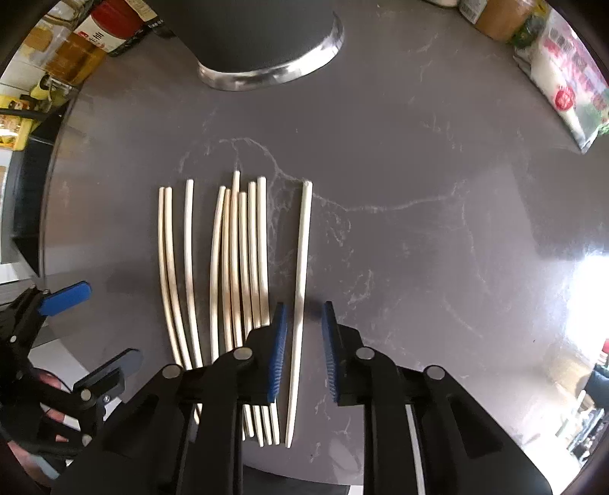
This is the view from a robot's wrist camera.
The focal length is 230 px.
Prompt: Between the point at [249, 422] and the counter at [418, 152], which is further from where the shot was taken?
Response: Between the counter at [418, 152] and the point at [249, 422], the greater distance from the camera belongs to the point at [249, 422].

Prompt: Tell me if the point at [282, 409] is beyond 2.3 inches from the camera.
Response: yes

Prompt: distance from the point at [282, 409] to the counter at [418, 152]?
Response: The point at [282, 409] and the counter at [418, 152] are 7.2 inches apart.

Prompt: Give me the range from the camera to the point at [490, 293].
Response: The camera depth at the point at [490, 293] is 4.3 inches.

